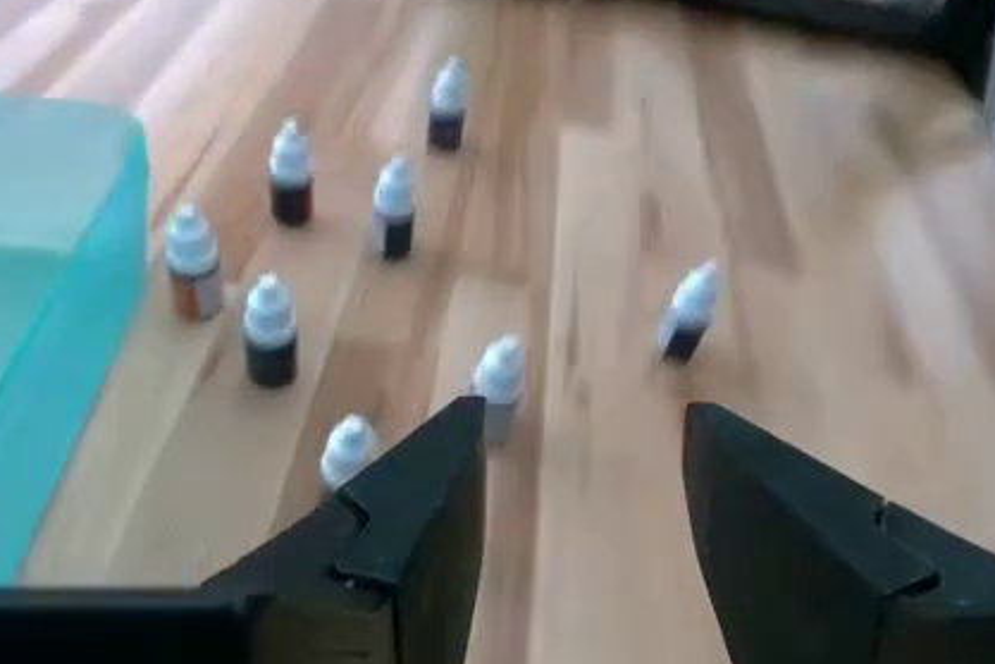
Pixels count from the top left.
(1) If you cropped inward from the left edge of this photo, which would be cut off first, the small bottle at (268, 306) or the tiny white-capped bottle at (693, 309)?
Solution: The small bottle.
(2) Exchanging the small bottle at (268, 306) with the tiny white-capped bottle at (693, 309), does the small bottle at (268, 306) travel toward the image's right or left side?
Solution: Right.
